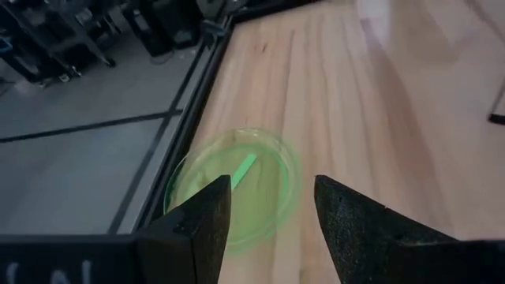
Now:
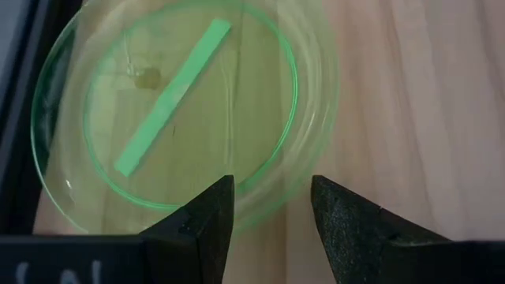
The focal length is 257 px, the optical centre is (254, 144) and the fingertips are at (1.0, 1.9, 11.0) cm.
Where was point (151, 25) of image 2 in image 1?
[221, 157]
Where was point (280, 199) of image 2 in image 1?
[273, 231]
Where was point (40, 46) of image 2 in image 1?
[170, 170]
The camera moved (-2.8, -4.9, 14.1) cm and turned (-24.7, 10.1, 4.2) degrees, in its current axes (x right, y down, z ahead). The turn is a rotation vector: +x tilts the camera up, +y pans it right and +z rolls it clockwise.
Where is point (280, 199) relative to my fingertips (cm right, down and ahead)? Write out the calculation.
Same point in image 1: (273, 231)
Lens distortion: small
Corrected for the turn = (273, 231) rotated by (24.7, -10.1, -4.2) degrees = (229, 117)
Shift in y = 117 - 199 = -82 px
Pixels from centre = 117 - 144 = -27 px
Depth = (focal length * move down - pixels from centre * move ahead) / shift = (257 * (-4.9) - (-27) * 14.1) / (-82) = (-1259.3 - (-380.7)) / (-82) = -878.6 / (-82) = 10.7 cm
Right of the camera = (x - centre x) * depth / focal length = (280 - 254) * 10.7 / 257 = 1.1 cm
Down from the camera = (y - centre y) * depth / focal length = (199 - 144) * 10.7 / 257 = 2.3 cm
From the fingertips = (right, down, depth) - fingertips = (1.1, 2.3, 10.7) - (1.0, 1.9, 11.0) = (0.1, 0.4, -0.3) cm
Between the fingers? yes
